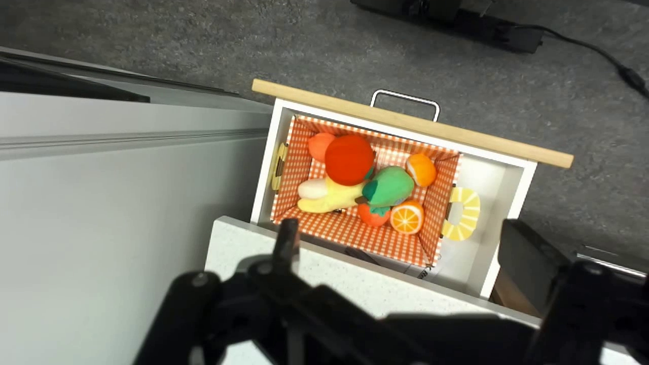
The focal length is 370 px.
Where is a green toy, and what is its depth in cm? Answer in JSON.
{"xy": [390, 186], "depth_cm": 58.8}
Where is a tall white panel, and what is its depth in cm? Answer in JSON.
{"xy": [127, 213], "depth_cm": 48.5}
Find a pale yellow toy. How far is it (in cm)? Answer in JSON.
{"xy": [330, 194], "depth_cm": 62.6}
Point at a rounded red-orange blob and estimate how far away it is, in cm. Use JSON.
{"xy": [350, 159], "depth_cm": 57.0}
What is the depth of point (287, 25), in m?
1.410
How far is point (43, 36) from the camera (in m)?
1.645
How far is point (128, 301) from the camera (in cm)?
54.2
